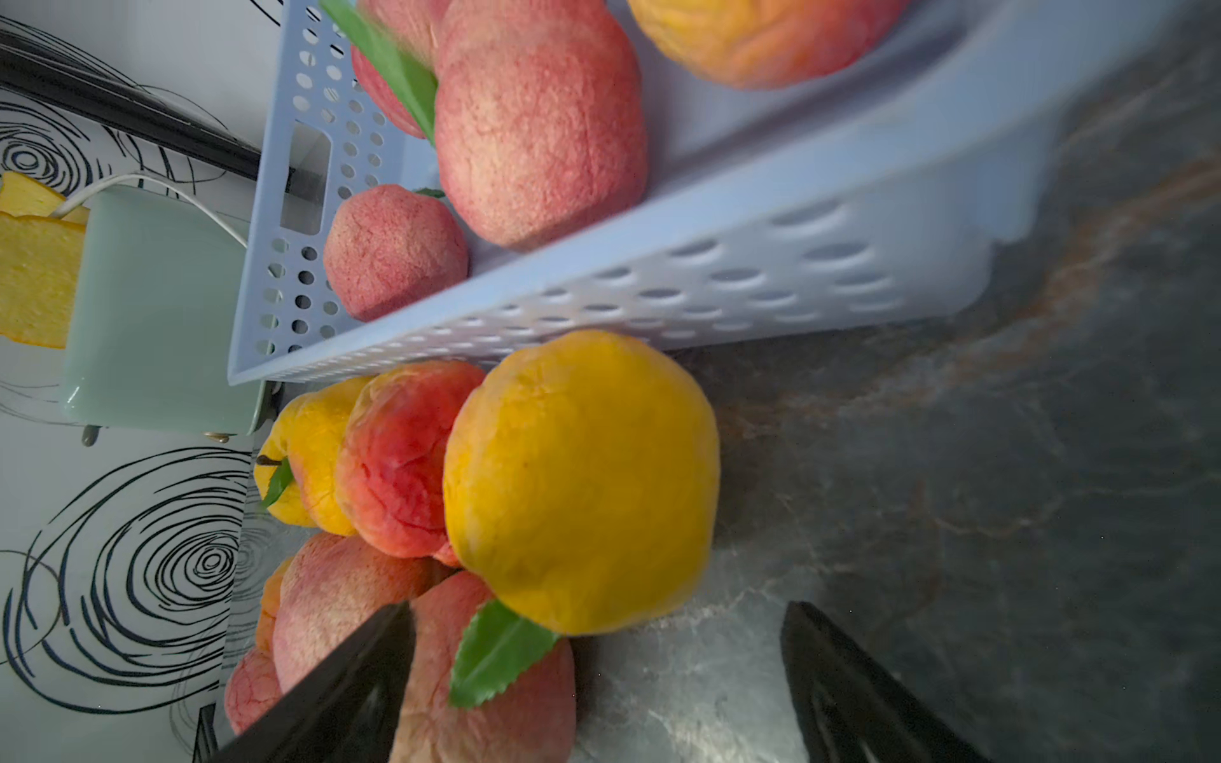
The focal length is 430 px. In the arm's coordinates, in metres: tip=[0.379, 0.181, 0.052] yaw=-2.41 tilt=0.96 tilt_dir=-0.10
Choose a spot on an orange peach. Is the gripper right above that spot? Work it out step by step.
Orange peach: at (392, 454)
Going straight down, the gripper lands at: (600, 622)
Error right in the image ≈ -0.062 m
Error up in the image ≈ 0.034 m
Image right, in the arm's axes = (cos(yaw), sin(yaw)) = (cos(-2.41), sin(-2.41)) = (-0.744, -0.668)
Image up, in the arm's axes = (-sin(yaw), cos(yaw)) = (0.668, -0.744)
Move = error right · image right + error up · image up = -0.062 · (-0.744, -0.668) + 0.034 · (0.668, -0.744) = (0.069, 0.016) m
Target = tip + move = (0.379, 0.181) + (0.069, 0.016) = (0.448, 0.197) m
Length of the move = √(0.069² + 0.016²) = 0.071 m
Lined up (within 0.02 m)? 0.071 ≥ 0.02, so no
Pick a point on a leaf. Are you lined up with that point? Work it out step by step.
Leaf: at (502, 645)
Going straight down, the gripper lands at: (600, 622)
Error right in the image ≈ -0.030 m
Error up in the image ≈ -0.011 m
Image right, in the arm's axes = (cos(yaw), sin(yaw)) = (cos(-2.41), sin(-2.41)) = (-0.744, -0.668)
Image up, in the arm's axes = (-sin(yaw), cos(yaw)) = (0.668, -0.744)
Move = error right · image right + error up · image up = -0.030 · (-0.744, -0.668) + (-0.011) · (0.668, -0.744) = (0.015, 0.028) m
Target = tip + move = (0.379, 0.181) + (0.015, 0.028) = (0.394, 0.209) m
Length of the move = √(0.015² + 0.028²) = 0.032 m
Lined up (within 0.02 m)? 0.032 ≥ 0.02, so no
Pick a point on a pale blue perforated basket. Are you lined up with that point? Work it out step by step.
Pale blue perforated basket: at (760, 258)
Going straight down, the gripper lands at: (600, 622)
Error right in the image ≈ 0.048 m
Error up in the image ≈ 0.059 m
Image right, in the arm's axes = (cos(yaw), sin(yaw)) = (cos(-2.41), sin(-2.41)) = (-0.744, -0.668)
Image up, in the arm's axes = (-sin(yaw), cos(yaw)) = (0.668, -0.744)
Move = error right · image right + error up · image up = 0.048 · (-0.744, -0.668) + 0.059 · (0.668, -0.744) = (0.004, -0.076) m
Target = tip + move = (0.379, 0.181) + (0.004, -0.076) = (0.383, 0.105) m
Length of the move = √(0.004² + (-0.076)²) = 0.076 m
Lined up (within 0.02 m)? 0.076 ≥ 0.02, so no
